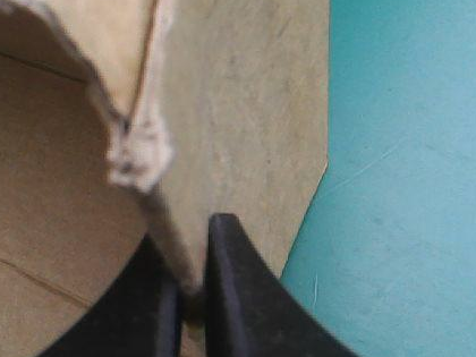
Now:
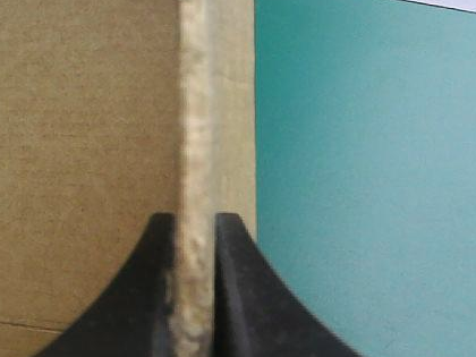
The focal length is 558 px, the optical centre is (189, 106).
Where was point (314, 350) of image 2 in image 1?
on the gripper
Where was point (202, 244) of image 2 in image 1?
moved
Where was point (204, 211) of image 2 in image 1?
moved
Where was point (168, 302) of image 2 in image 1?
on the gripper
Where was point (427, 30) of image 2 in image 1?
out of view
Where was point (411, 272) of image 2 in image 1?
[381, 86]
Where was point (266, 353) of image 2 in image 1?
on the gripper
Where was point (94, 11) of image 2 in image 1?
out of view
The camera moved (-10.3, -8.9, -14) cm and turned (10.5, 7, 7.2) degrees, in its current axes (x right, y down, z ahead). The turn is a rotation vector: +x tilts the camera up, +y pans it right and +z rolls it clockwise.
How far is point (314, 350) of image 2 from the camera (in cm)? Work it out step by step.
Match in image 1: it moves with the camera, so can't triangulate
Depth ≈ 7.1 cm
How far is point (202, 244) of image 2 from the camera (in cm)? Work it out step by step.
Match in image 1: it moved, so can't triangulate
Depth ≈ 9.3 cm
